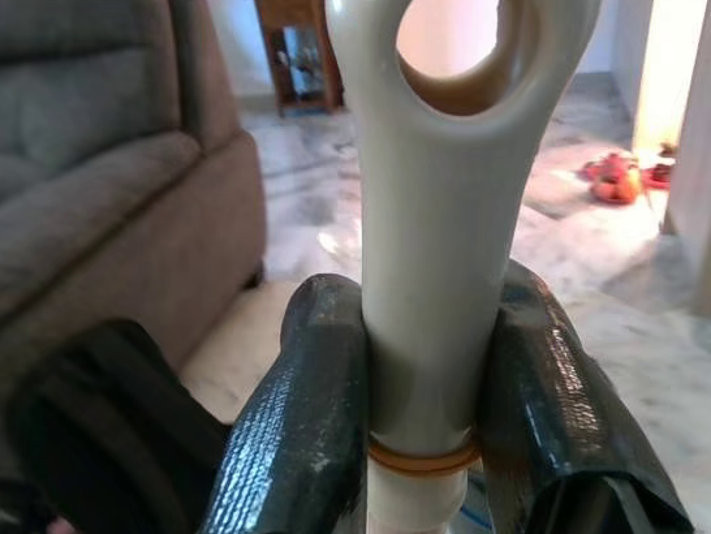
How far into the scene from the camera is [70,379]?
855 millimetres

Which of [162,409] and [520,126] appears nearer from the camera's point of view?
[520,126]

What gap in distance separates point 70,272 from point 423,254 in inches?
37.02

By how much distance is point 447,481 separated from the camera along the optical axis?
0.315 feet

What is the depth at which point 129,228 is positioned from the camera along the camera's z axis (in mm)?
965

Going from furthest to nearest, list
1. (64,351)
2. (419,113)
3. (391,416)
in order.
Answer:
(64,351)
(391,416)
(419,113)

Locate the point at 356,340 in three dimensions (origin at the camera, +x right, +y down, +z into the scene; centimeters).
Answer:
(0.0, 1.0, 7.6)

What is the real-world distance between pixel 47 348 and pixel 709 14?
1530 mm

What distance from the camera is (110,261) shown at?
93.0 cm

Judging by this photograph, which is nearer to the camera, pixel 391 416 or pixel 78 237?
pixel 391 416

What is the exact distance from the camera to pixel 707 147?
1135 mm

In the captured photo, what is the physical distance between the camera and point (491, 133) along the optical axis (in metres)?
0.060

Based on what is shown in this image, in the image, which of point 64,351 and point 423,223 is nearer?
point 423,223

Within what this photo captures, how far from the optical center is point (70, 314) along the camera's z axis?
88.3 centimetres

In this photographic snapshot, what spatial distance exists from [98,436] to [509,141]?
0.933m

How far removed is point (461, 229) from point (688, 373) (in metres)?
1.197

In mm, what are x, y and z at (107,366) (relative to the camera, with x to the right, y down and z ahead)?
(-398, 160, 877)

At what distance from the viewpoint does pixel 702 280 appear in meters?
1.124

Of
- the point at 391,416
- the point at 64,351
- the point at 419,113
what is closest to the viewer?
the point at 419,113

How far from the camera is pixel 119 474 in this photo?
2.803 ft

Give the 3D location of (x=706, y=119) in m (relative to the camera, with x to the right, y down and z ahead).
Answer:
(0.789, -0.333, 1.159)

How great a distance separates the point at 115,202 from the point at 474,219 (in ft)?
3.218
